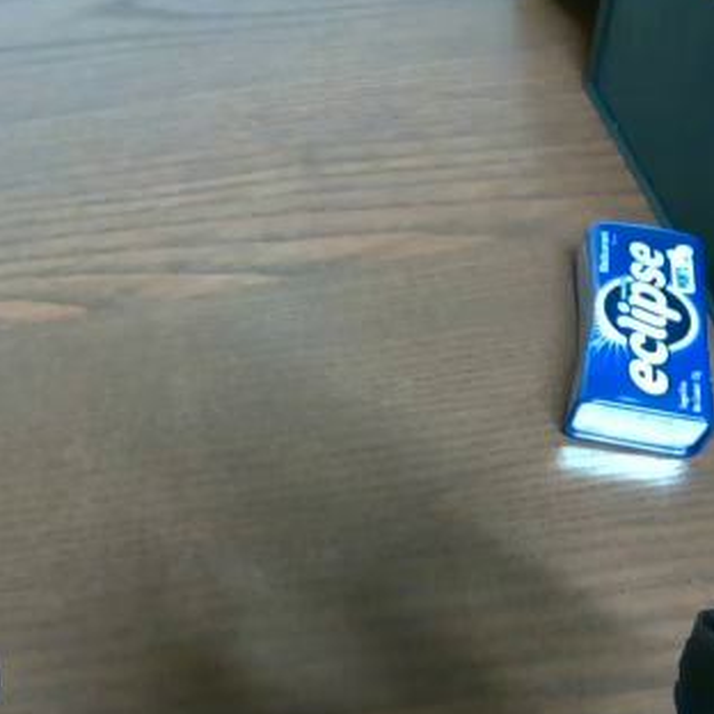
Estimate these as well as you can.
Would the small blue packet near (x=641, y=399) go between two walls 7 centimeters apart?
yes

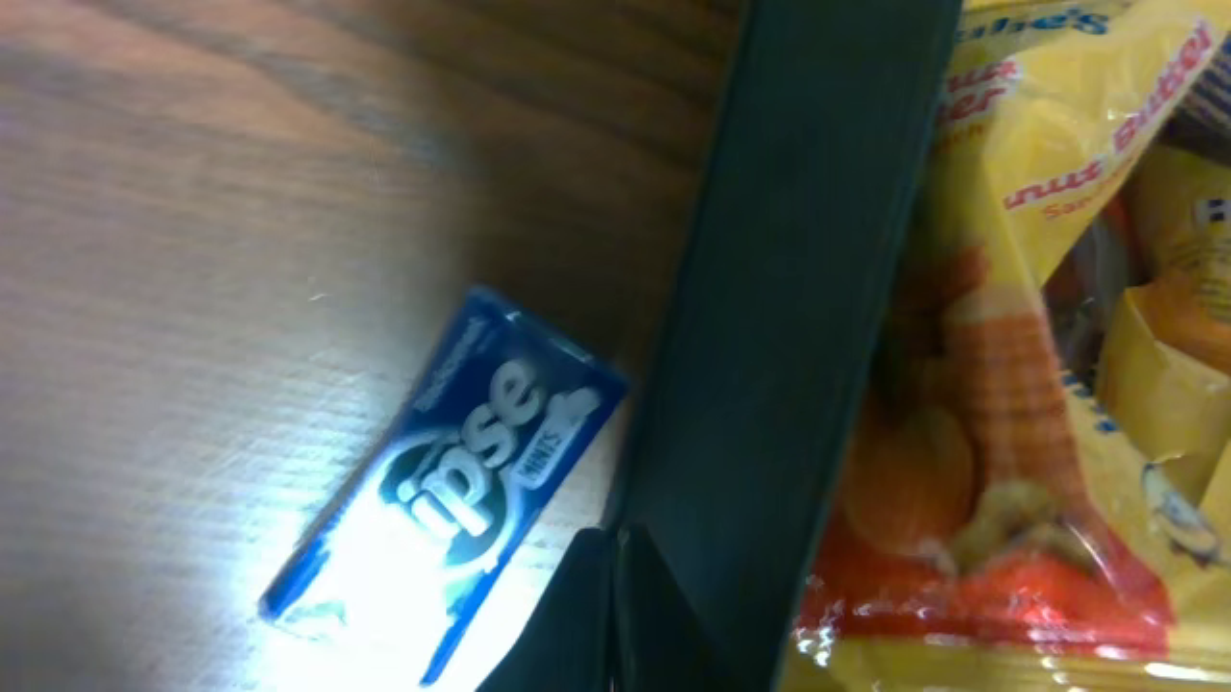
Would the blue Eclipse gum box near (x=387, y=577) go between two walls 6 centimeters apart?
yes

